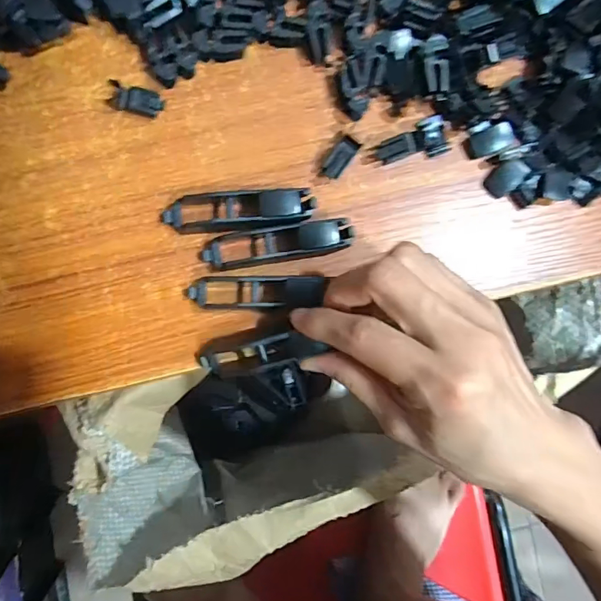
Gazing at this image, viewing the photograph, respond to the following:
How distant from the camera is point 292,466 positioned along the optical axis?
447 millimetres

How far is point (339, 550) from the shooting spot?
48.1 cm

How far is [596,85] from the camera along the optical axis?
0.262m

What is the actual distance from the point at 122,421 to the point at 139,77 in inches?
8.32

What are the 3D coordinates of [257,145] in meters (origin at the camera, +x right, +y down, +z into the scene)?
(-0.024, -0.080, 0.251)

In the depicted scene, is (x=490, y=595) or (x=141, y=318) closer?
(x=141, y=318)

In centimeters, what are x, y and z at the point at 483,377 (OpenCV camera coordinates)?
(6.5, 2.9, 18.1)

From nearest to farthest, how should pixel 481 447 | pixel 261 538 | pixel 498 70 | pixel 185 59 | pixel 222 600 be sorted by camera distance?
pixel 481 447
pixel 185 59
pixel 498 70
pixel 261 538
pixel 222 600

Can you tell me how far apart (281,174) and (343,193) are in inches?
1.35

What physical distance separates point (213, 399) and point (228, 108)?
0.371 metres

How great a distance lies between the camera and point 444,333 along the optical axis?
186 millimetres

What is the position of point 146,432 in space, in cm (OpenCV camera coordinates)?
(-11.3, 9.7, 32.5)

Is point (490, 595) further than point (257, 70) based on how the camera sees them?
Yes

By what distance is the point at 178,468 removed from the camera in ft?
1.353

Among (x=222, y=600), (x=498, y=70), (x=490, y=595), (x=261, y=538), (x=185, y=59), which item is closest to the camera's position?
(x=185, y=59)

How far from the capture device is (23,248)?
0.748ft

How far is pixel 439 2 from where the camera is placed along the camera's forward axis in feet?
0.872

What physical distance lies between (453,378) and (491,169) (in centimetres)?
13.9

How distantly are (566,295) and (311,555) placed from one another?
0.341 metres

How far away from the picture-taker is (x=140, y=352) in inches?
9.35

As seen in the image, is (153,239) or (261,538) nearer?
(153,239)

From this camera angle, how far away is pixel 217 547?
30.3cm

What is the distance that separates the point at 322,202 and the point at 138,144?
0.101 metres
